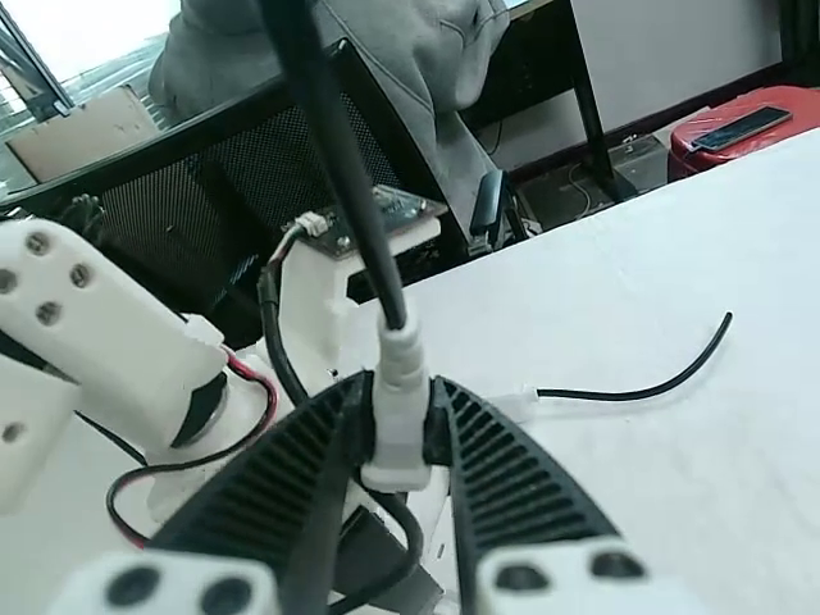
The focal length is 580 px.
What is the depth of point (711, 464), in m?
0.27
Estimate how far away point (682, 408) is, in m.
0.30
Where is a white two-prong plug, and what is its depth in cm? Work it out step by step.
Location: (401, 352)
Opposite edges: (372, 396), (428, 396)
Span in the image = 428 − 372 = 56 px
Physical span ≈ 1.2 cm
Distance = focal length × physical span ÷ span in the image = 580 × 1.2 ÷ 56 = 12.4 cm
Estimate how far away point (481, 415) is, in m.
0.11
